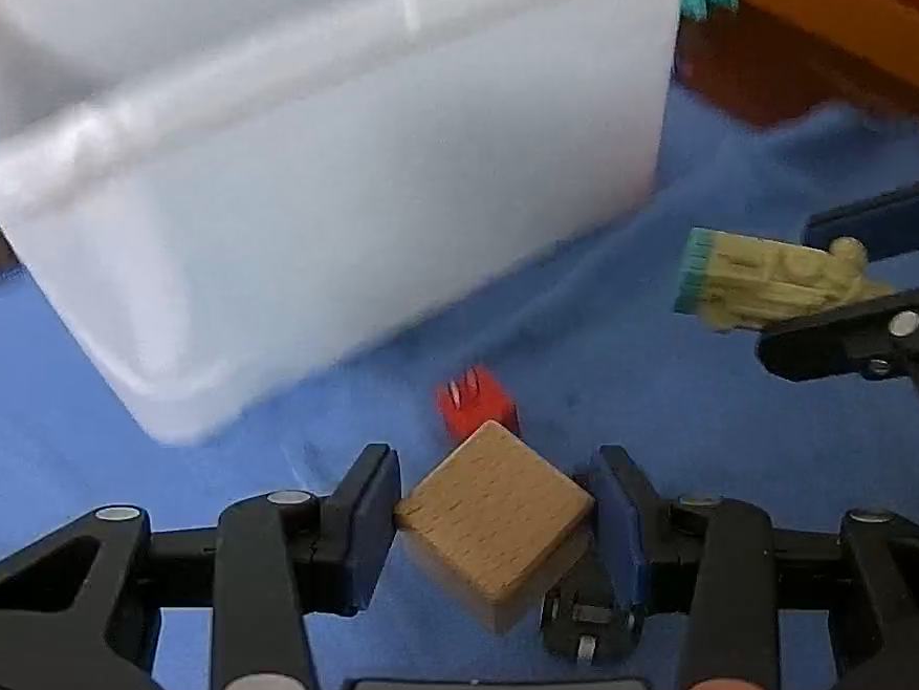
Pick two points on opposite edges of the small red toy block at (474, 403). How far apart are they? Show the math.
Physical size ≈ 2.4 cm
Endpoints: (436, 411), (510, 397)
Size in the image = √((510 − 436)² + (411 − 397)²) = 75 px
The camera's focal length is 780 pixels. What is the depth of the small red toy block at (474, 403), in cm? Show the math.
Depth = focal length × physical size / size in the image = 780 × 2.4 / 75 = 25.0 cm
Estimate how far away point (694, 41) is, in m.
0.446
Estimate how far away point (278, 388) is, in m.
0.273
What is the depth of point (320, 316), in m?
0.262
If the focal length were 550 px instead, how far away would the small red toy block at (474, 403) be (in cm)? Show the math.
Depth = focal length × physical size / size in the image = 550 × 2.4 / 75 = 17.6 cm
